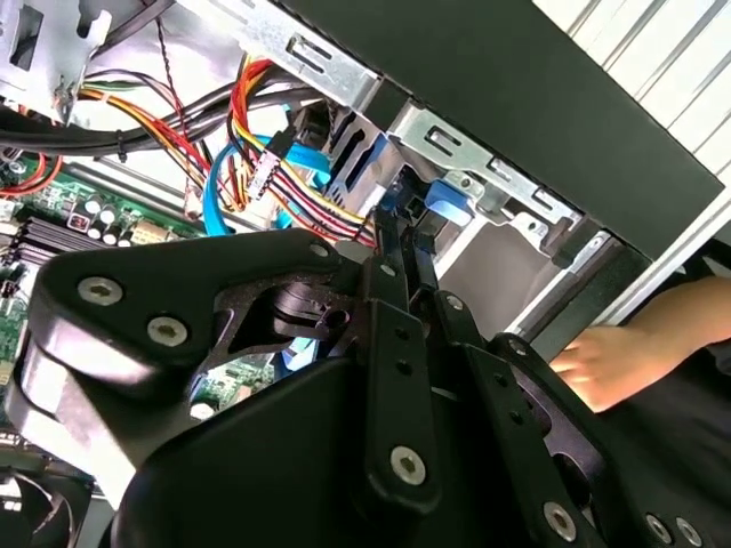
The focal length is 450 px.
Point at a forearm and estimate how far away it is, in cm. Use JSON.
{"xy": [691, 314], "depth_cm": 49.5}
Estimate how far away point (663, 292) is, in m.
0.507
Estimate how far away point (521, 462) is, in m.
0.074
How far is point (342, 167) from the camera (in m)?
0.220
